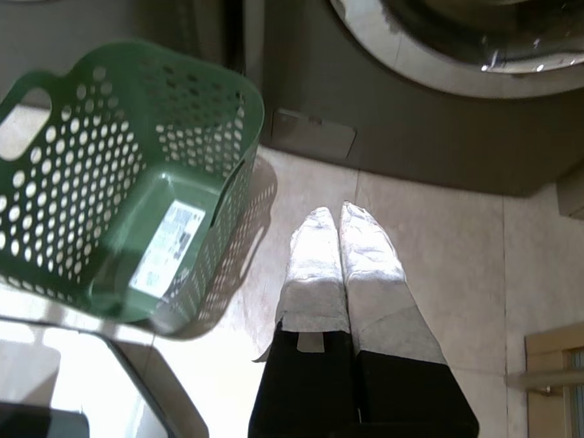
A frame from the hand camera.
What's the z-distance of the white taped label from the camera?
34in
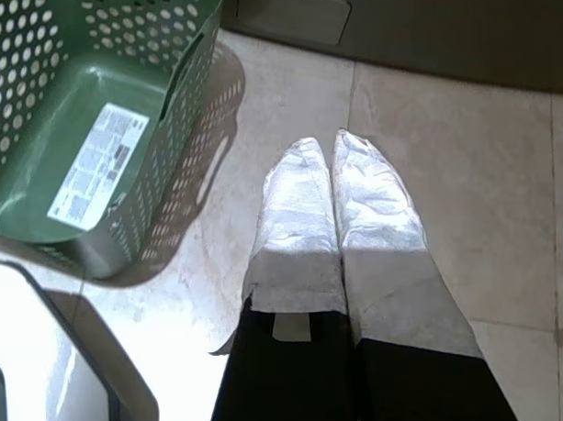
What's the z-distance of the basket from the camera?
32in
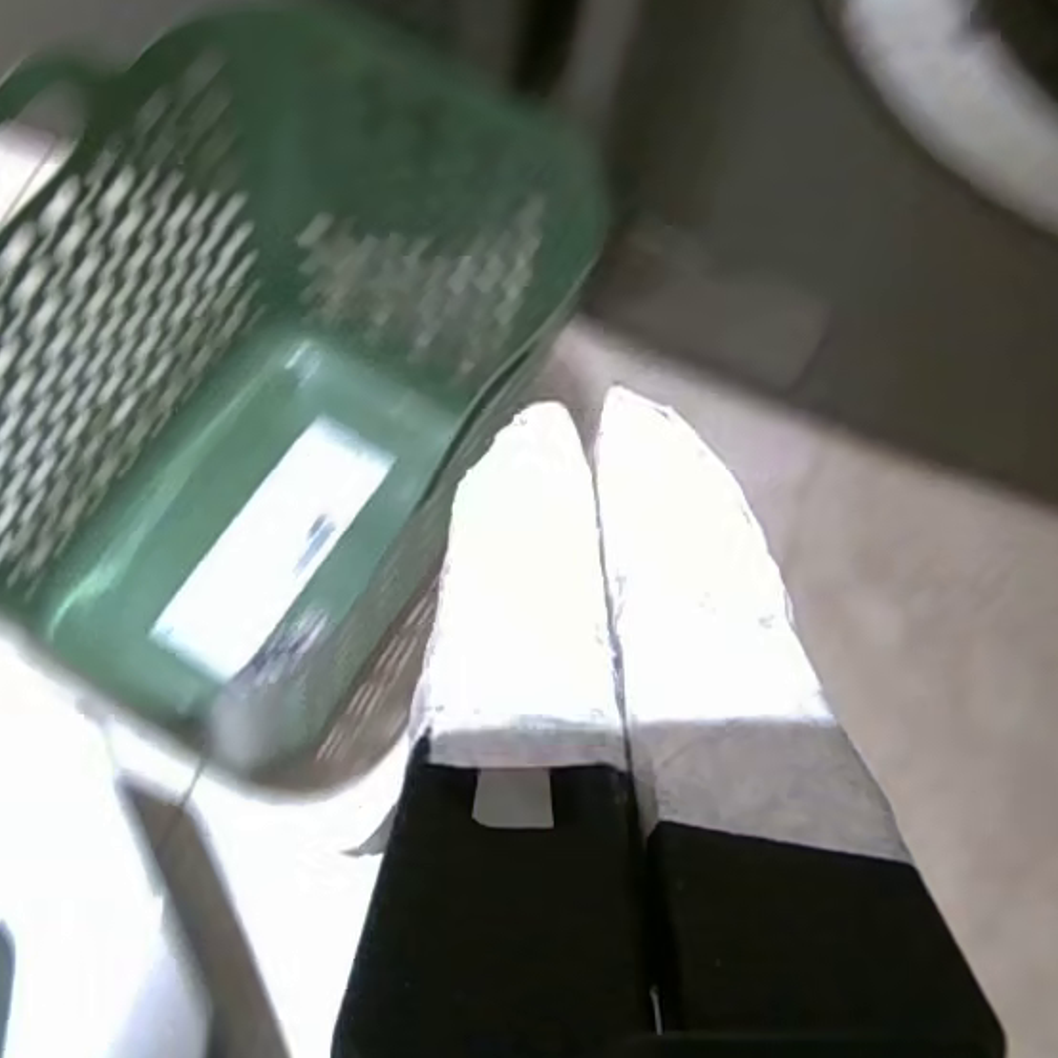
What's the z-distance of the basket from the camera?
35in
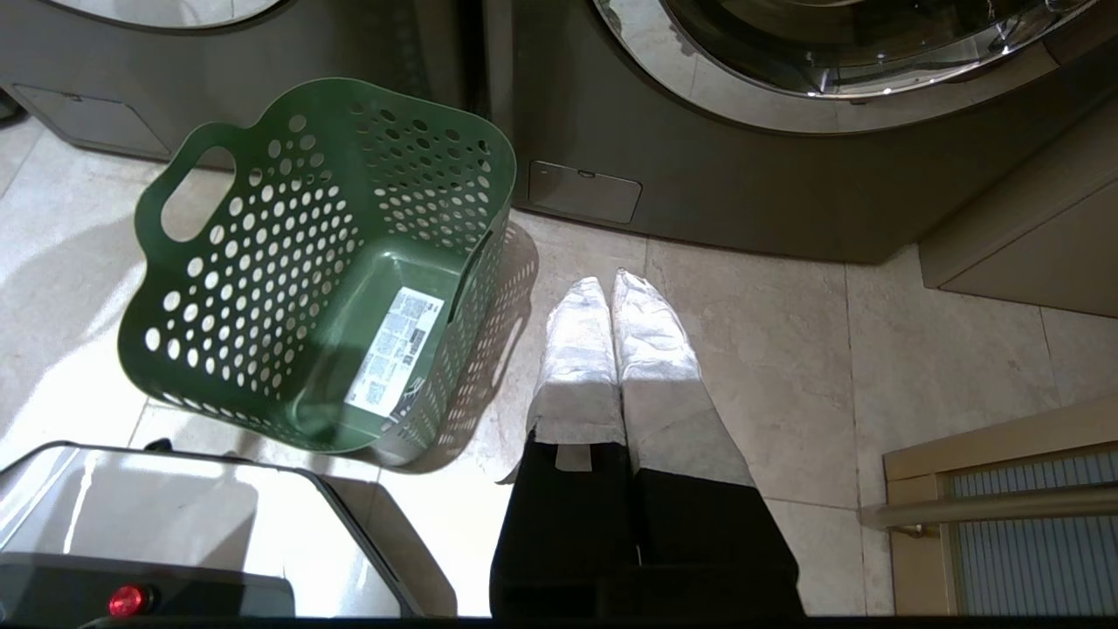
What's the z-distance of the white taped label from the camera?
32in
